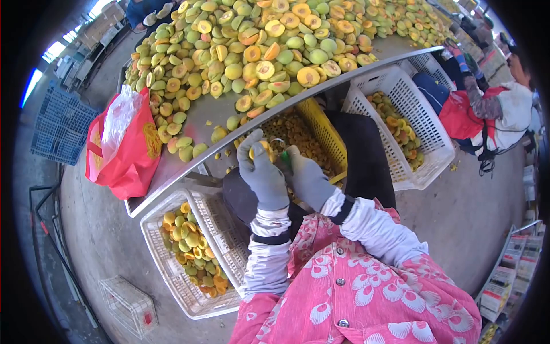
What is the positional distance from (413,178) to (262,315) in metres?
0.662

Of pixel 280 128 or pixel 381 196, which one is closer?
pixel 381 196

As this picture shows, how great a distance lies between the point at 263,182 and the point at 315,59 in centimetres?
45.2

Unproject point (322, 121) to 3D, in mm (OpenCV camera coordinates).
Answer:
(157, -227, 647)

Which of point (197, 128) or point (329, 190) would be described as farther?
point (197, 128)

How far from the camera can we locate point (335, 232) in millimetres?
415

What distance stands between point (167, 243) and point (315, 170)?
2.615ft

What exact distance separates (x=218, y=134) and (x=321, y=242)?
415mm

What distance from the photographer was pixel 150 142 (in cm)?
41.2

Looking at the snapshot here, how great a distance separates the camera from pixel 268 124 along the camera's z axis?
36.35 inches

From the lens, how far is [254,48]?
0.442m

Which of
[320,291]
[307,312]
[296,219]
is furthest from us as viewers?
[296,219]

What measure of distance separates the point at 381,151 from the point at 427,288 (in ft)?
1.308

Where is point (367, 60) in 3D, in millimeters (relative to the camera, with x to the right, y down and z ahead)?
(313, -439, 480)

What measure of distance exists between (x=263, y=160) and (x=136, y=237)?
1.396 metres

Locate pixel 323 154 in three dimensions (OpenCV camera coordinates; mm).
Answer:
(205, -128, 856)

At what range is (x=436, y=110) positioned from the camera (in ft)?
1.808

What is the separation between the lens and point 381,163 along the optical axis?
455 mm

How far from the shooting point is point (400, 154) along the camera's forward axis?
0.558 m

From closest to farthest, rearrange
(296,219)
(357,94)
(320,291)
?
(320,291)
(296,219)
(357,94)

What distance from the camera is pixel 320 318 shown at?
0.169 metres

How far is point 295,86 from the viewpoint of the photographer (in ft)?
1.596

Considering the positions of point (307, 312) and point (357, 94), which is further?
point (357, 94)
